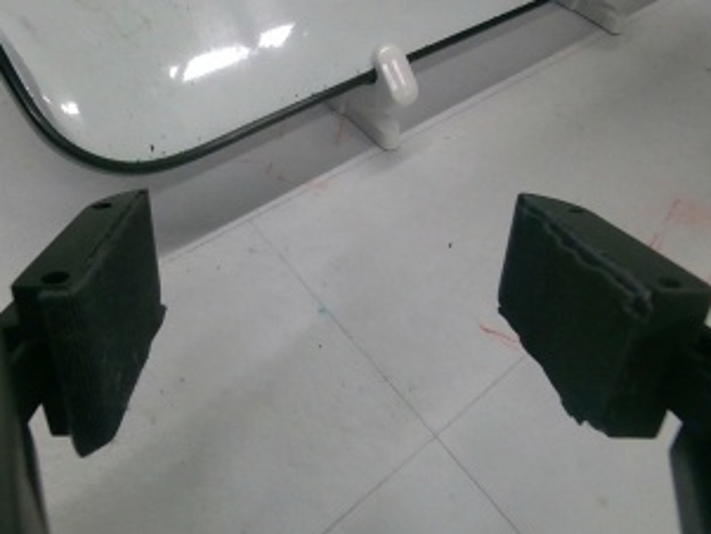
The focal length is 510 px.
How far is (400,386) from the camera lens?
0.156 metres

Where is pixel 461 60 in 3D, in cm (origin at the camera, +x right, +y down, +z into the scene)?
(5.1, -10.2, 26.0)

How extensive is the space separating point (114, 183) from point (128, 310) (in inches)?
4.40

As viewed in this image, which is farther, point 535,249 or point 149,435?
point 149,435

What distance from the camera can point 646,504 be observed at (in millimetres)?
151

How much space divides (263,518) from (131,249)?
79mm

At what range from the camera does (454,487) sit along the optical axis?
5.59 inches

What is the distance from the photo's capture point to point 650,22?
1.032 feet

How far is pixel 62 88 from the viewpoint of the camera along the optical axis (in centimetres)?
13.1

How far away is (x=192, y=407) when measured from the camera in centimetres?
13.9

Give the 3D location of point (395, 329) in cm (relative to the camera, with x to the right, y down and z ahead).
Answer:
(1.2, 2.0, 16.7)

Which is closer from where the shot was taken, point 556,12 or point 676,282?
point 676,282

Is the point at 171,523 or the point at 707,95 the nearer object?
the point at 171,523

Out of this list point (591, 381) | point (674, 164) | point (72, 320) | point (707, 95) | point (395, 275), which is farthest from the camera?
point (707, 95)

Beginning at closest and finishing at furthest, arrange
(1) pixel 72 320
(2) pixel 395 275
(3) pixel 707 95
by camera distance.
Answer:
(1) pixel 72 320 < (2) pixel 395 275 < (3) pixel 707 95

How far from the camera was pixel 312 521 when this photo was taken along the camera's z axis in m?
0.130

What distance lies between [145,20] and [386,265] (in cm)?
10.7

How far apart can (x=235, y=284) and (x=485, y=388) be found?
85 millimetres

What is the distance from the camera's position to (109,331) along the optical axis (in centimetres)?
7.7

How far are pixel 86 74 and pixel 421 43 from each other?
124 mm

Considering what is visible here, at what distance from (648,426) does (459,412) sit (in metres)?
0.071

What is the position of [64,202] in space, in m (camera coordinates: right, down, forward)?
(-0.102, -0.023, 0.170)

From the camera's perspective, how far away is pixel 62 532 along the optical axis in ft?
0.379
